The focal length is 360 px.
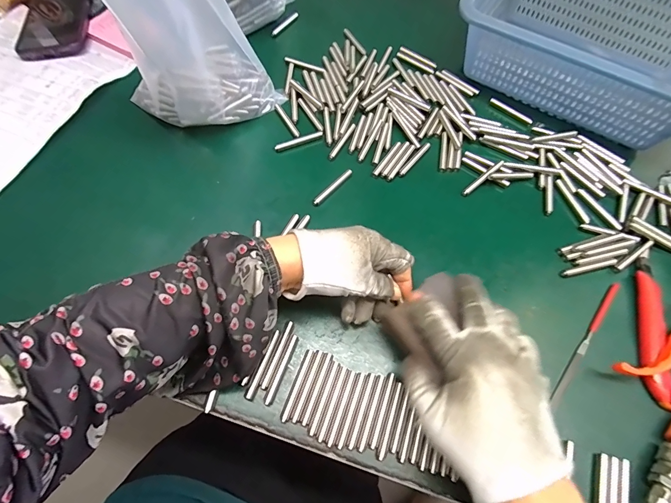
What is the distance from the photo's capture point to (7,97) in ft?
1.430

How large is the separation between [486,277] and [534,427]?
6.24 inches

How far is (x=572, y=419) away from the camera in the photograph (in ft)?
0.969

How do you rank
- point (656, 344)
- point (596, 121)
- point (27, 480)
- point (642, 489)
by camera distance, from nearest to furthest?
point (27, 480) → point (642, 489) → point (656, 344) → point (596, 121)

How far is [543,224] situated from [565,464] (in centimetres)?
24.5

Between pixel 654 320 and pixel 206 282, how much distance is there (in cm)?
39.1

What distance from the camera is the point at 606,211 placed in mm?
393

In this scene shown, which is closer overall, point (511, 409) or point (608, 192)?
point (511, 409)

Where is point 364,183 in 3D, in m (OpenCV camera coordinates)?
(0.032, -0.076, 0.399)

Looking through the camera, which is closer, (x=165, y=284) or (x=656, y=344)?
(x=165, y=284)

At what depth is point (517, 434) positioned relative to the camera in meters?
0.216

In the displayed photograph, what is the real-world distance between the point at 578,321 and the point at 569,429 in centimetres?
9.8

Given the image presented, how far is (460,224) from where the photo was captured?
1.274 feet

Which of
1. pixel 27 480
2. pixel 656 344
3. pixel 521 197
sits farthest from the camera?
pixel 521 197

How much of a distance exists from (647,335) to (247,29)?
584 millimetres

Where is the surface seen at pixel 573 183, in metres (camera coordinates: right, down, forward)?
(0.269, -0.077, 0.407)

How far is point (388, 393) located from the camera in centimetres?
29.4

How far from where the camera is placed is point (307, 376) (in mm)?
298

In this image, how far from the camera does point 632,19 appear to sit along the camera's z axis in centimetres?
48.8

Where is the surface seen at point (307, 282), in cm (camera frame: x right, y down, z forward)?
(-2.1, 2.3, 27.1)

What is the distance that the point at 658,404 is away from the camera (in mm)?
302

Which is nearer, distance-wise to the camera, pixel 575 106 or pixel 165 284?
pixel 165 284

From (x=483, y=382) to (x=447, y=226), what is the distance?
7.63 inches
